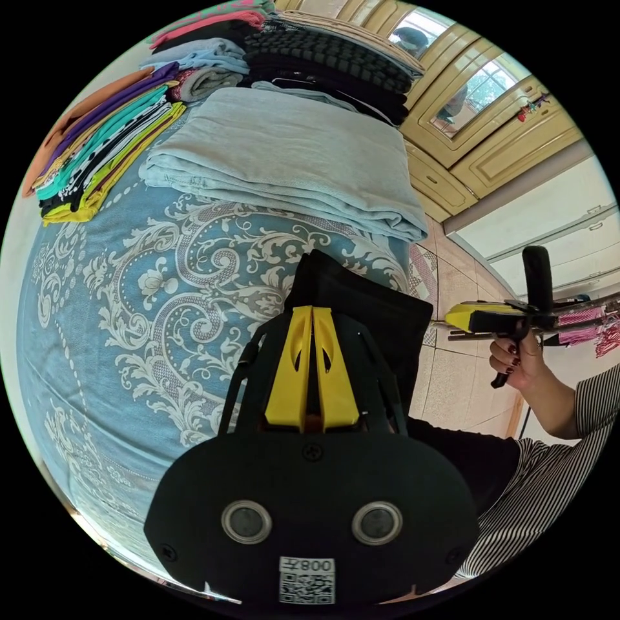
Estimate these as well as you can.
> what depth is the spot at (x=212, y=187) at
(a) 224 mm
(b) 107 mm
a
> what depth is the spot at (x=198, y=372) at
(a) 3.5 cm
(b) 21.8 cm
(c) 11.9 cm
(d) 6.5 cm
b
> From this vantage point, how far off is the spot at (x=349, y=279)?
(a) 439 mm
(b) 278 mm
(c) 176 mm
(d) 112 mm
b
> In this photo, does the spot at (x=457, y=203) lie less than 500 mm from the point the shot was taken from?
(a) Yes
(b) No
b
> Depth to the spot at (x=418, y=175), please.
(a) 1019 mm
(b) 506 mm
a
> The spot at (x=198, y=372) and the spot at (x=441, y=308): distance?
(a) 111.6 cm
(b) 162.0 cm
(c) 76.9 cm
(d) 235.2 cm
b
